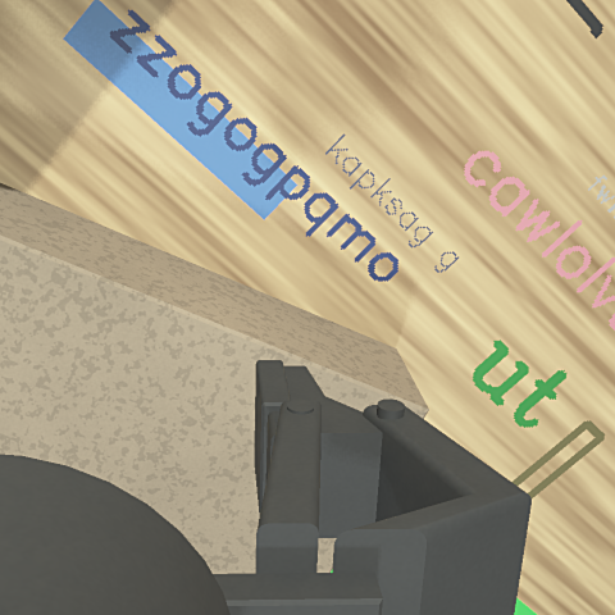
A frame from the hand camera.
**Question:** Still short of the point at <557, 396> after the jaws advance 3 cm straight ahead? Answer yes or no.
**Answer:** yes

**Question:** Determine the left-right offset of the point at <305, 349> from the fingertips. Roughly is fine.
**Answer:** right: 5 cm

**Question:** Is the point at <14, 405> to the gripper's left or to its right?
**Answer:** left

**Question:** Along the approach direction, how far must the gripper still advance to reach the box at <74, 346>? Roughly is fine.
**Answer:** 4 cm

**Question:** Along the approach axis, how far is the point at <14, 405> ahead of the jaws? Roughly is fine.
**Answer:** 4 cm

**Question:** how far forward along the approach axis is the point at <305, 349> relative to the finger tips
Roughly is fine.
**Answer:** 5 cm

